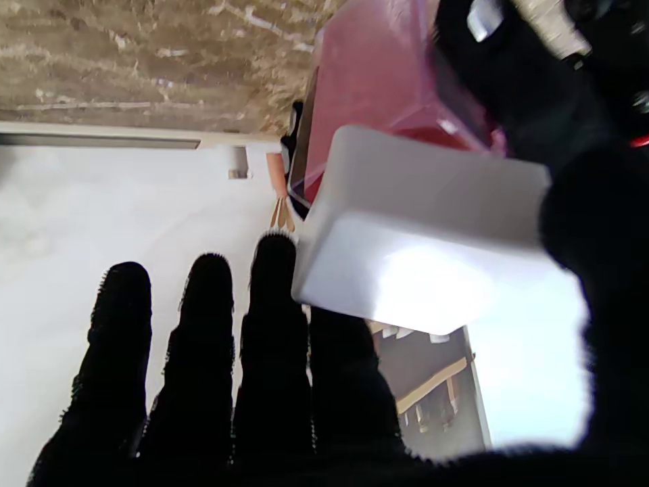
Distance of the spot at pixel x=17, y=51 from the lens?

29.2 cm

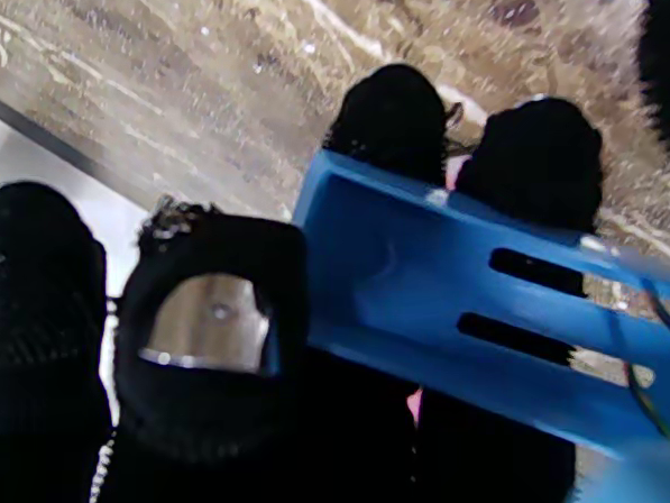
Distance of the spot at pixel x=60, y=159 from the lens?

58.9 cm

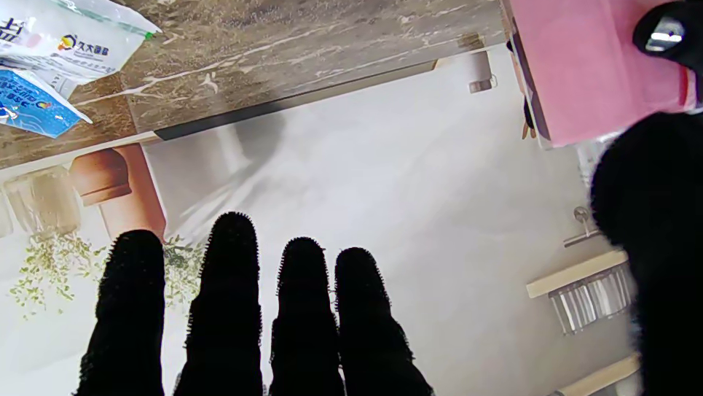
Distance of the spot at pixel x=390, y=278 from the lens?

70.5 cm

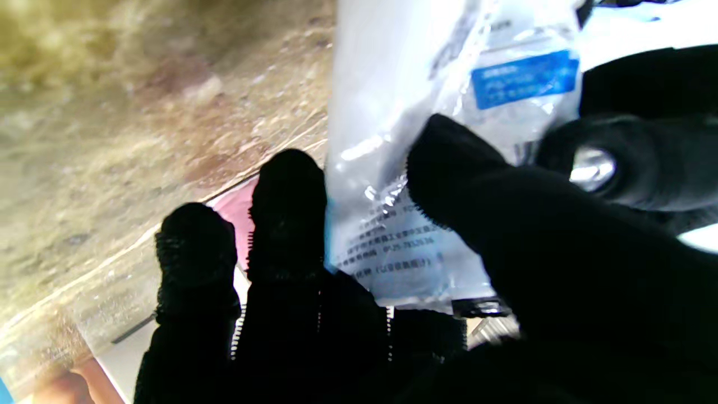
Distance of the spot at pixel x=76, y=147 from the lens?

8.0 cm

